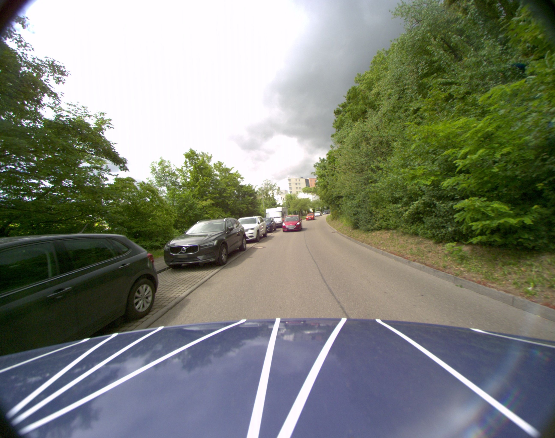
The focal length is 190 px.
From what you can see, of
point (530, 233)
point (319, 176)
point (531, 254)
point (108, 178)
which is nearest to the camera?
point (530, 233)

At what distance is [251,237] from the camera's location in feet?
39.1

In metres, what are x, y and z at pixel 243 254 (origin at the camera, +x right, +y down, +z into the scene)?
(-1.66, 1.56, 9.27)

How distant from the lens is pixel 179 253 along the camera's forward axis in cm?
594

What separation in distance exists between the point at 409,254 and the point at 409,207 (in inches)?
72.4

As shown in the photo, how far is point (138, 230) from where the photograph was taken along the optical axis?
35.9 feet

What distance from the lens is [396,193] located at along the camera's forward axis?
282 inches

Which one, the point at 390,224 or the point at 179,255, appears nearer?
the point at 179,255

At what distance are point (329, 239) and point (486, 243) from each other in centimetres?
876

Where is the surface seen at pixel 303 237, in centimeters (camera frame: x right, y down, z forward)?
(197, 123, 1512)

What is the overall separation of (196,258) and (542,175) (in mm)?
7792

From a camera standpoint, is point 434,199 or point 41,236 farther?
point 41,236

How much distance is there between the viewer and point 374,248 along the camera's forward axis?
8.03m

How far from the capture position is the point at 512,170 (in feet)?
11.0

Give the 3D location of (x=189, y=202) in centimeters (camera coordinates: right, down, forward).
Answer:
(-763, -158, 1670)

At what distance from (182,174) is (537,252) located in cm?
2401

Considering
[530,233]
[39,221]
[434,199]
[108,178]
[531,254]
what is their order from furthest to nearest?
[108,178] > [39,221] > [434,199] > [531,254] > [530,233]

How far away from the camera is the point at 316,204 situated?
78.4m

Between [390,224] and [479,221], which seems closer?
[479,221]

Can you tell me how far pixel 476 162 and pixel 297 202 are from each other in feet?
154

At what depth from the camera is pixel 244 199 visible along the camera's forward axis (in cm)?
2601

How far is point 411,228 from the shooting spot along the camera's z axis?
273 inches

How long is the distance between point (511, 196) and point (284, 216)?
22318 millimetres
